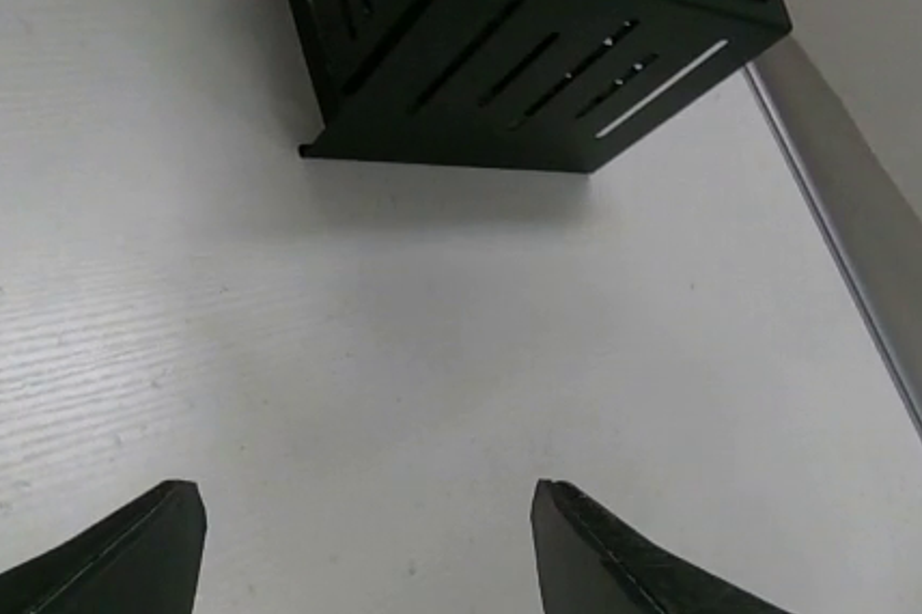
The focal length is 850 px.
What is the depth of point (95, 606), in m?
0.099
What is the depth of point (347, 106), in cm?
33.4
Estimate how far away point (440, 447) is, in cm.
35.9
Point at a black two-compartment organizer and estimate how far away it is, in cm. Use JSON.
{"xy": [470, 33], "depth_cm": 30.9}
